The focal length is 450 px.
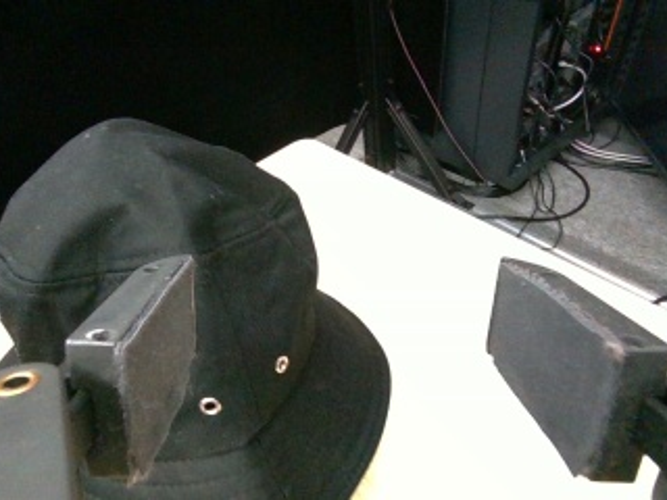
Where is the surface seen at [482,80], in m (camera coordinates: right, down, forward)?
(0.415, -0.477, 1.303)

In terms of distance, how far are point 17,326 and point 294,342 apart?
0.392 feet

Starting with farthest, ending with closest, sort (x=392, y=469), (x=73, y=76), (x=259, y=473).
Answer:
(x=73, y=76) > (x=392, y=469) > (x=259, y=473)

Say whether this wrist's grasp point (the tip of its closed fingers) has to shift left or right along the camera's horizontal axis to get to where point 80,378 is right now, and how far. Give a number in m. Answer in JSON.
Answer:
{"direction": "left", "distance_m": 0.036}

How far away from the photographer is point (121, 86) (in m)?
1.041

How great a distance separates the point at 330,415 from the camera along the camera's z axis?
0.241 m

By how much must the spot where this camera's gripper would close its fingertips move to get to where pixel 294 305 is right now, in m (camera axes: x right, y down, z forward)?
(-0.019, 0.020, 0.106)

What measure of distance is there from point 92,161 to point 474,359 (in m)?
0.327

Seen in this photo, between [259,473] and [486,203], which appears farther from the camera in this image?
[486,203]

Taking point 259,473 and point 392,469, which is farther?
point 392,469

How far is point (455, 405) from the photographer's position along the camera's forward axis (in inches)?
14.29

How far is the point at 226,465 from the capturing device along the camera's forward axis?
19.0cm

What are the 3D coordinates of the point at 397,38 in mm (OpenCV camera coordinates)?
(188, -634, 1372)

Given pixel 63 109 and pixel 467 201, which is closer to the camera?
pixel 63 109

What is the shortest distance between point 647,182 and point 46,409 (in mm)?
1799

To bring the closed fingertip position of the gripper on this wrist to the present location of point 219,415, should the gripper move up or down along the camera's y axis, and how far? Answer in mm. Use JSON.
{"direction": "down", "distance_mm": 62}

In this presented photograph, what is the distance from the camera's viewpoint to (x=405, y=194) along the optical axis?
0.552m

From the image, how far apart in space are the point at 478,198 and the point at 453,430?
1.305m

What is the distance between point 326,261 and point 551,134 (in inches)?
52.96

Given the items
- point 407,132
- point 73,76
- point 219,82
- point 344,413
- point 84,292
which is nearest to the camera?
point 84,292

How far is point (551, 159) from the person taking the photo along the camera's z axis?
5.115ft

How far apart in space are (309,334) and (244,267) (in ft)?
0.211

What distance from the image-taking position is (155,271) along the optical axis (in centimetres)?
8.7

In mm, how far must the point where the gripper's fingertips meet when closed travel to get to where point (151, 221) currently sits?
94

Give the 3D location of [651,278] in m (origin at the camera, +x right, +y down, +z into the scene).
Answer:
(0.832, 0.074, 1.254)

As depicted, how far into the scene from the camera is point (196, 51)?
1.122 m

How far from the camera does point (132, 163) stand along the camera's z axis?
0.597ft
